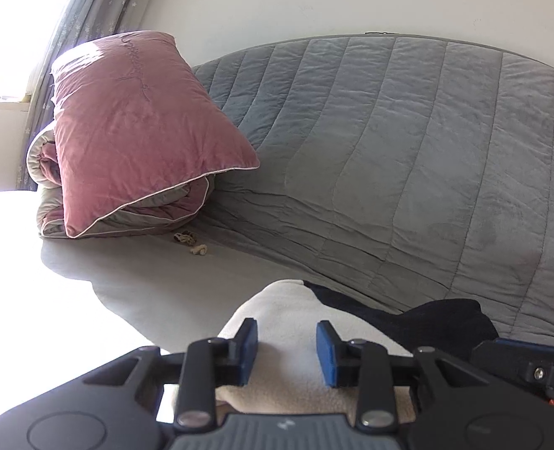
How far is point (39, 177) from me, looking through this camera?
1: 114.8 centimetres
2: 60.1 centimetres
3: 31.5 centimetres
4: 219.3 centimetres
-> 2
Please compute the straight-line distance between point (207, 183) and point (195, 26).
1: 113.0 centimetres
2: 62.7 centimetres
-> 1
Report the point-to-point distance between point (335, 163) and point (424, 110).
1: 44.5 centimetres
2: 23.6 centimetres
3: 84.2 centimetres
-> 2
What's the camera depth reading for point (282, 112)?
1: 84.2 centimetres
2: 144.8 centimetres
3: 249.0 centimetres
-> 1
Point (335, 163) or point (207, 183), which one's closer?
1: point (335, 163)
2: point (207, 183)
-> 1
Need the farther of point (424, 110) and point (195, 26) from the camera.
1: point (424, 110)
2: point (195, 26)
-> 2
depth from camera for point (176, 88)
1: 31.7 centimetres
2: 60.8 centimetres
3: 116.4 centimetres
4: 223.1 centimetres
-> 2
